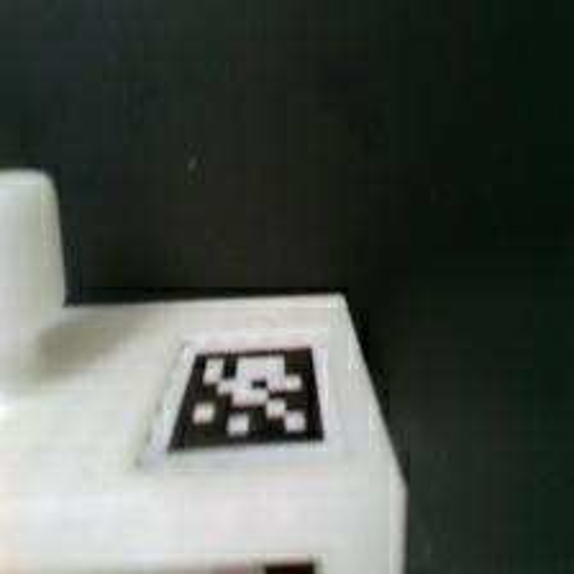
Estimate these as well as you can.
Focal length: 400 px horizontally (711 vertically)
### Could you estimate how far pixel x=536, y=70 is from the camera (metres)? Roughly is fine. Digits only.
0.08

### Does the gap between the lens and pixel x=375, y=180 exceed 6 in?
No.

